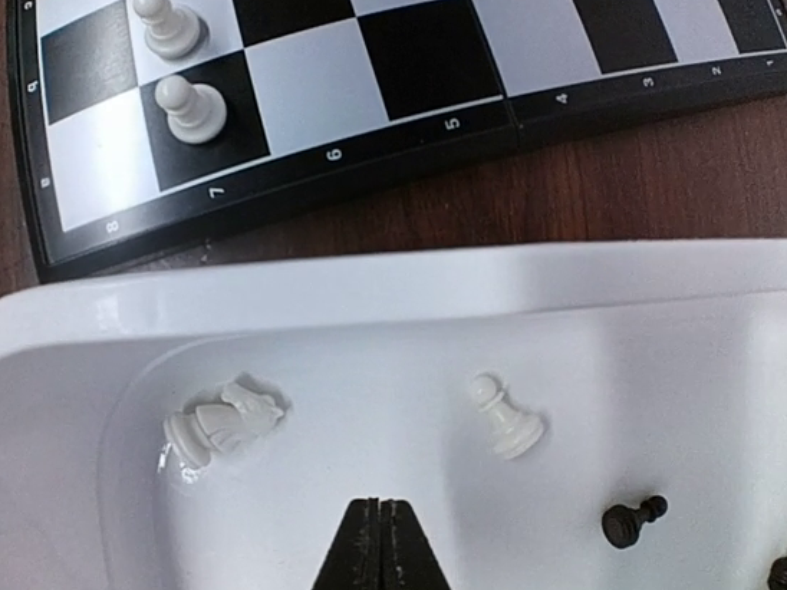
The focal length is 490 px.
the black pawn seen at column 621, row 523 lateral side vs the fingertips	right
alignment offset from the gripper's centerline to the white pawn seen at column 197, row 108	left by 4.5 centimeters, then up by 7.7 centimeters
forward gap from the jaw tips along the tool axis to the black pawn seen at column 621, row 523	2.2 centimeters
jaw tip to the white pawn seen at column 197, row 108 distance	10.4 centimeters
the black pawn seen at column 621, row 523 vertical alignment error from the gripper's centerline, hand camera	down by 4.4 centimeters
